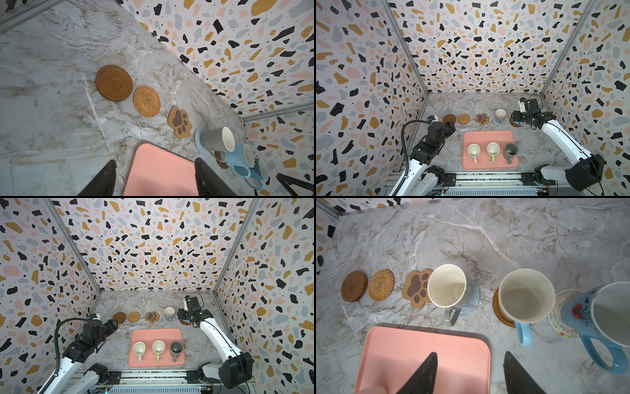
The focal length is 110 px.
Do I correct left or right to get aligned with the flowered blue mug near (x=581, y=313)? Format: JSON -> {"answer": "right"}
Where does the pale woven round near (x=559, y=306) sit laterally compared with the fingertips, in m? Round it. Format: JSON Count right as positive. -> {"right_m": 0.21}
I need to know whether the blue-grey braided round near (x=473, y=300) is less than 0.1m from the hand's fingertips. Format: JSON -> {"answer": false}
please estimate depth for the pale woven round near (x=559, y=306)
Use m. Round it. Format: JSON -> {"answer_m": 0.25}
